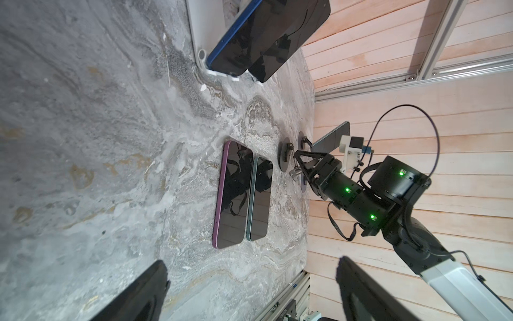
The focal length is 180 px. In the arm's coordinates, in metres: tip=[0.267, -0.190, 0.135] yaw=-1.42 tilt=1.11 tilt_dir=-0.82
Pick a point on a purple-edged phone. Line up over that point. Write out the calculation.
Purple-edged phone: pixel (237, 155)
Where the gripper would land: (127, 233)
Gap right in the picture ~ 0.147 m
Gap up in the picture ~ 0.077 m
Picture right, in the arm's axes = (cos(yaw), sin(yaw)) = (cos(-1.42), sin(-1.42)) = (0.150, -0.989)
Picture up, in the arm's axes = (-sin(yaw), cos(yaw)) = (0.989, 0.150)
Move = gap right * picture right + gap up * picture up = 0.147 * (0.150, -0.989) + 0.077 * (0.989, 0.150) = (0.098, -0.134) m
New position = tip + move = (0.267, -0.190) + (0.098, -0.134) = (0.365, -0.324) m
Length of the move = sqrt(0.098**2 + (-0.134)**2) = 0.166 m
Lined up already (within 0.02 m)? 0.166 >= 0.02, so no
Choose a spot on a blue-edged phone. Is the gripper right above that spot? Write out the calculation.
Blue-edged phone: pixel (262, 165)
Where the gripper would land: (127, 233)
Gap right in the picture ~ 0.231 m
Gap up in the picture ~ 0.067 m
Picture right, in the arm's axes = (cos(yaw), sin(yaw)) = (cos(-1.42), sin(-1.42)) = (0.150, -0.989)
Picture up, in the arm's axes = (-sin(yaw), cos(yaw)) = (0.989, 0.150)
Move = gap right * picture right + gap up * picture up = 0.231 * (0.150, -0.989) + 0.067 * (0.989, 0.150) = (0.101, -0.218) m
New position = tip + move = (0.267, -0.190) + (0.101, -0.218) = (0.368, -0.408) m
Length of the move = sqrt(0.101**2 + (-0.218)**2) = 0.240 m
Lined up (within 0.02 m)? 0.240 >= 0.02, so no
